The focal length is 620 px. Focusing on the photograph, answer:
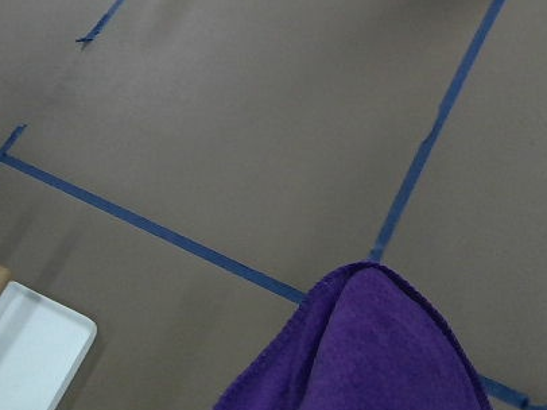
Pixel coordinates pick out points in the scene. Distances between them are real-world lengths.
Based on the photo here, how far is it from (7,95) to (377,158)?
16.67 inches

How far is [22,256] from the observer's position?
56.9cm

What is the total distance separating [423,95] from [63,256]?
34.7 centimetres

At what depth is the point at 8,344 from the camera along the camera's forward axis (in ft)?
1.73

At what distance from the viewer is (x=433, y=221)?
47.9cm

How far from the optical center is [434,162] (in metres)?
0.50

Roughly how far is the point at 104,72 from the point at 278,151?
234 millimetres

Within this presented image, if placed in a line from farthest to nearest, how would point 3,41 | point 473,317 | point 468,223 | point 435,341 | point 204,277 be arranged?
point 3,41
point 204,277
point 468,223
point 473,317
point 435,341

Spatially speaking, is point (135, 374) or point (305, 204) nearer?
point (135, 374)

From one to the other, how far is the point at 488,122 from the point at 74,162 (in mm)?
383

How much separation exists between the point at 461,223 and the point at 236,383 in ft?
0.92

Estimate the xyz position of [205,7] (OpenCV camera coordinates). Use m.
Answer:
(-0.074, -0.214, 0.662)

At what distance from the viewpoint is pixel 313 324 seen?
238 millimetres

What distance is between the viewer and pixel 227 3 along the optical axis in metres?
0.66

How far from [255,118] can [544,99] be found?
246mm

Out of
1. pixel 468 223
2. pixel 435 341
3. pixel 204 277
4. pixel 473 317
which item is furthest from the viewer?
pixel 204 277

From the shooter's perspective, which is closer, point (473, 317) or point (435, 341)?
point (435, 341)

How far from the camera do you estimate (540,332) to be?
0.42m

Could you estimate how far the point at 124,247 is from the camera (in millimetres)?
543

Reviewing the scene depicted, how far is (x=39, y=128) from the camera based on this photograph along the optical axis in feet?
2.11

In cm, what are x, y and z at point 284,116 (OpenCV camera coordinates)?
(1.0, -8.0, 56.3)

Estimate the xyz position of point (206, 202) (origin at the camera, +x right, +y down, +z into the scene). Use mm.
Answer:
(-58, -2, 543)

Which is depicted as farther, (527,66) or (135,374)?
(527,66)
